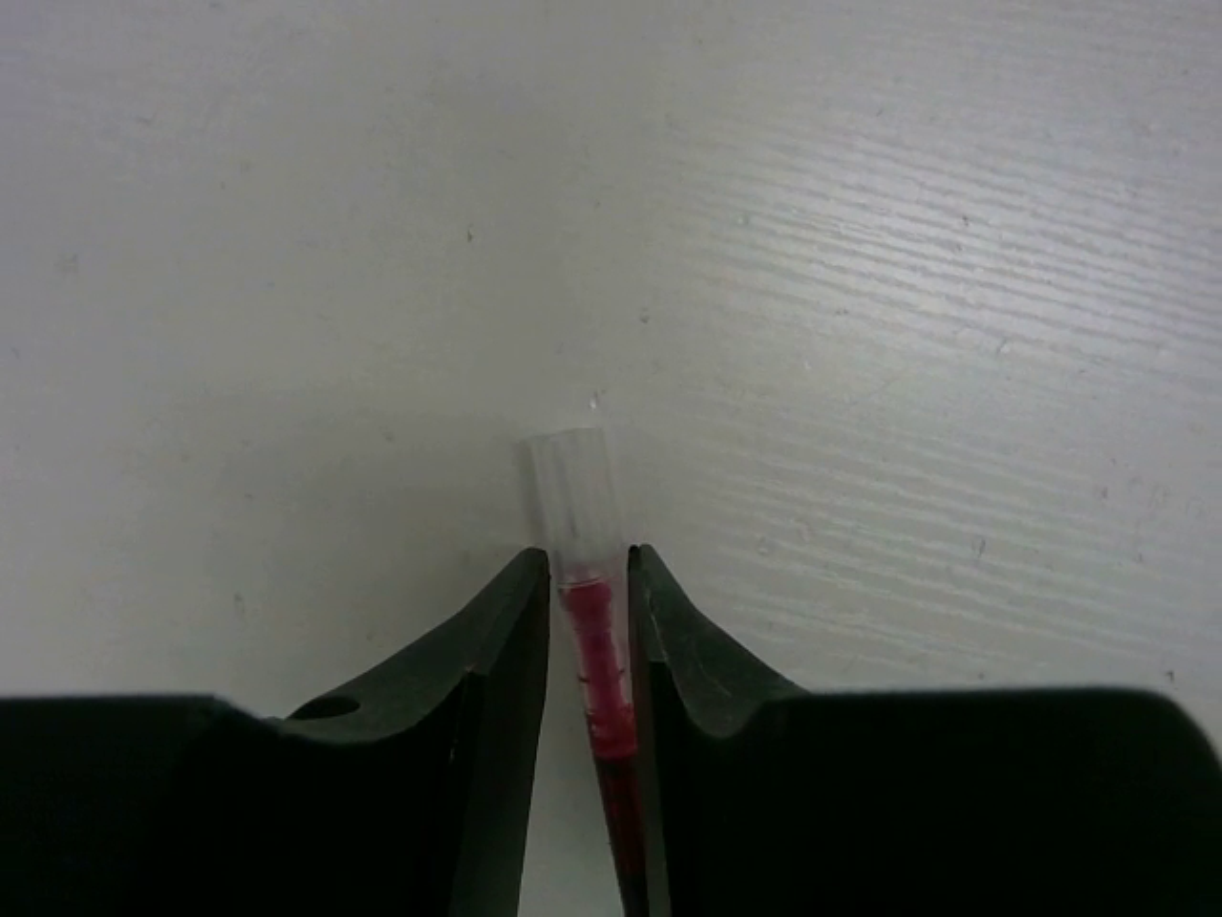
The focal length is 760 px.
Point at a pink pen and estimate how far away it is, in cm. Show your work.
Position in the image: (579, 516)
Edge pixels: (562, 431), (643, 854)
Size in the image = √((643 - 562)² + (854 - 431)²) = 431 px
True size ≈ 8.7 cm
Depth = focal length × true size / size in the image = 760 × 8.7 / 431 = 15.3 cm
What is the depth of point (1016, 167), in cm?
14.1
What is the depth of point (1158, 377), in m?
0.142
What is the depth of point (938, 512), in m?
0.148
